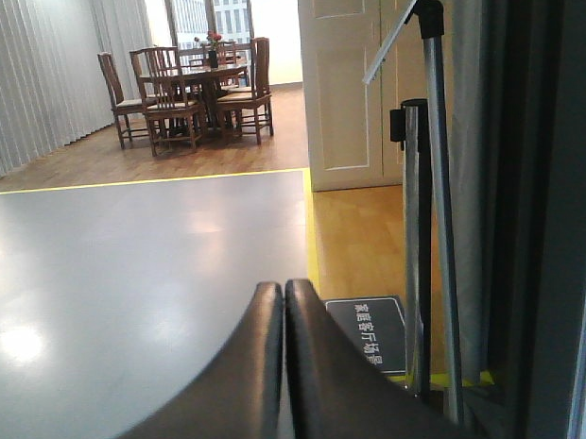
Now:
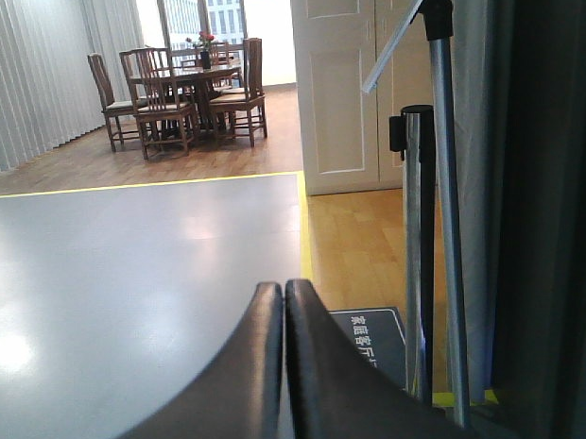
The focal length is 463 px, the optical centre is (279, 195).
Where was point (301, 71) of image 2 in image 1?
[308, 70]
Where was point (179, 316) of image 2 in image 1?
[189, 304]
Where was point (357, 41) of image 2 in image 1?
[362, 40]
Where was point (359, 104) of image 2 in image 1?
[364, 102]
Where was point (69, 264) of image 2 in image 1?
[82, 256]
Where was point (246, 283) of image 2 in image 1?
[253, 275]
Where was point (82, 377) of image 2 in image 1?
[98, 359]
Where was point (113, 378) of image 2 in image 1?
[128, 360]
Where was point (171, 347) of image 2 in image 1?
[182, 333]
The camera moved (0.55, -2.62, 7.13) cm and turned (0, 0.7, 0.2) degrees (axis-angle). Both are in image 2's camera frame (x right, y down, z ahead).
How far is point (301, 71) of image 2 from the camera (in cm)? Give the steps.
Match in image 1: (308, 70)
Lens distortion: small
With the camera's turn undone = (308, 70) rotated by (0, -0.7, -0.2) degrees = (302, 70)
Parallax in x = 302 - 301 = 1 px, too small to triangulate
Depth by eye ≈ 268.4 cm
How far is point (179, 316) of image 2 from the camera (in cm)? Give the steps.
Match in image 1: (189, 304)
Lens distortion: small
With the camera's turn undone = (189, 304) rotated by (0, -0.7, -0.2) degrees = (183, 305)
Parallax in y = 305 - 316 = -11 px
Pixels from centre = 305 - 195 = 110 px
Depth = (focal length × move down - pixels from centre × move ahead) / parallax = (463 × (-2.62) - 110 × 7.13) / (-11) = (-1213.06 - 784.3) / (-11) = -1997.36 / (-11) = 181.6 cm
